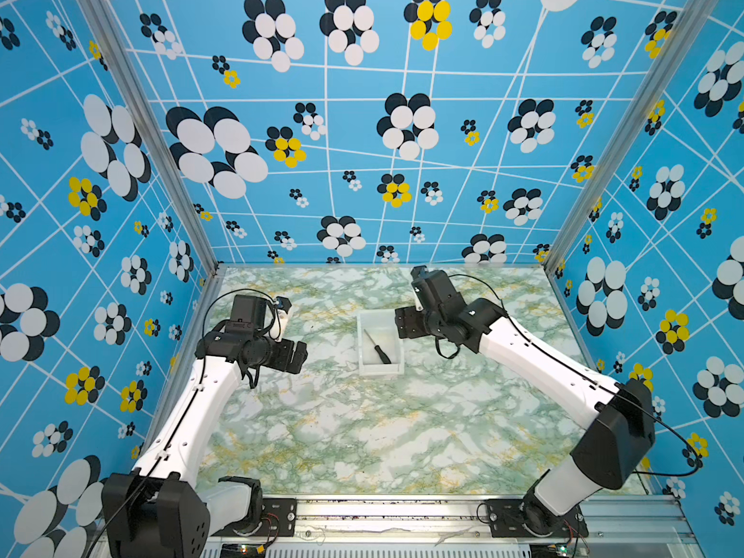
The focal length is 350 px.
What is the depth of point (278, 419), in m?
0.891
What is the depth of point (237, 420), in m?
0.893
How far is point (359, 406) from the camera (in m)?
0.911
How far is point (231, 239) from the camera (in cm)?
118.8
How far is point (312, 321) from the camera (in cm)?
107.7
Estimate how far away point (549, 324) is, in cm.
106.6
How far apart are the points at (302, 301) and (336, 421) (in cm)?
40.6
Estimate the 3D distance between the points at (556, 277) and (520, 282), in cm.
16.3
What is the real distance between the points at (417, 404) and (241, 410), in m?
0.454
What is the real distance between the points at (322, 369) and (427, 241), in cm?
55.3
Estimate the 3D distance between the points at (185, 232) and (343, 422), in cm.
75.4
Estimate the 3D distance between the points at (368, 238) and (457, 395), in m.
0.574
